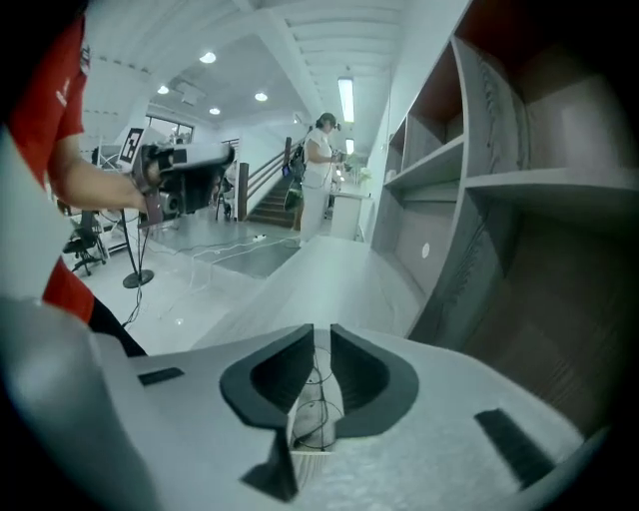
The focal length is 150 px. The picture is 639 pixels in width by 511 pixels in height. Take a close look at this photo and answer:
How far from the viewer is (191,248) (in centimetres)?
151.1

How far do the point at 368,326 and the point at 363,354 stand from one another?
8.81 inches

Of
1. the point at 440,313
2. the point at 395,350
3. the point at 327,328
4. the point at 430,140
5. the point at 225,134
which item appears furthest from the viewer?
the point at 225,134

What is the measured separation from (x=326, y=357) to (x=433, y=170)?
43.1cm

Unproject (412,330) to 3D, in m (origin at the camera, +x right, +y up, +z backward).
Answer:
(0.142, -0.121, -0.197)

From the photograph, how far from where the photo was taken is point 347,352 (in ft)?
0.271

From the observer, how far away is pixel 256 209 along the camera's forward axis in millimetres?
3463

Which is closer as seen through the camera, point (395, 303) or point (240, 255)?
point (395, 303)

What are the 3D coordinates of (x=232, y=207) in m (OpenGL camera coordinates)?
(-2.074, 1.063, -3.135)

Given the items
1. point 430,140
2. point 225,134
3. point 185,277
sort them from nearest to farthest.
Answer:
point 430,140
point 185,277
point 225,134

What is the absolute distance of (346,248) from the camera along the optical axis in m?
0.740

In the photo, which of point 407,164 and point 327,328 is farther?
point 407,164

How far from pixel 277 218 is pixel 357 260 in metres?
2.946

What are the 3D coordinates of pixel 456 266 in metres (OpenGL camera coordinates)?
(0.181, -0.019, -0.160)

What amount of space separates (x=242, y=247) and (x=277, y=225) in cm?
141.3

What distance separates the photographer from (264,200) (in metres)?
3.579

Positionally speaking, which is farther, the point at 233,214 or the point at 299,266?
the point at 233,214

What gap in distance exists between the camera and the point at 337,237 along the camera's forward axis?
1.792 metres

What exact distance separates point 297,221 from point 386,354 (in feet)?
9.730

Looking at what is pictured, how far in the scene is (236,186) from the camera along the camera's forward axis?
115.02 inches

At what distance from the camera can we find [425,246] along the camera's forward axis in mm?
445

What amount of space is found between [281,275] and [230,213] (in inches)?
141.43

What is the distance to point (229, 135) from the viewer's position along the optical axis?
2791 mm
